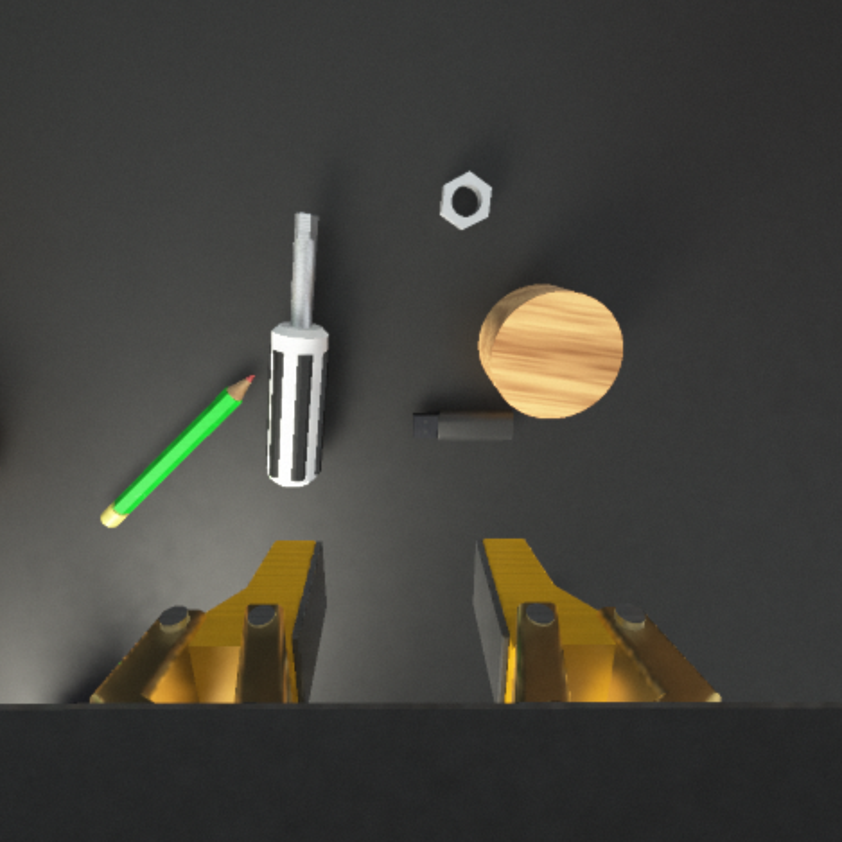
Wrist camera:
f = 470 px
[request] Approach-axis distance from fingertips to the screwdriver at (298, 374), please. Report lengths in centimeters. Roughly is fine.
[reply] 10
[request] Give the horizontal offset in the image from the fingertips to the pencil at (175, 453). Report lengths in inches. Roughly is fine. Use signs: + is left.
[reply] +4
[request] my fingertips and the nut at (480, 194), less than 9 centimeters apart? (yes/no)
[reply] No.
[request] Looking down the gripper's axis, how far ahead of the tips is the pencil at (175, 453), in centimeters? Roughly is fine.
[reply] 12
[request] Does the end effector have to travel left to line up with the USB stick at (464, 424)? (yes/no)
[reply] No.
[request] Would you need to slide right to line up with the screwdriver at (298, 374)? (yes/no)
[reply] No.
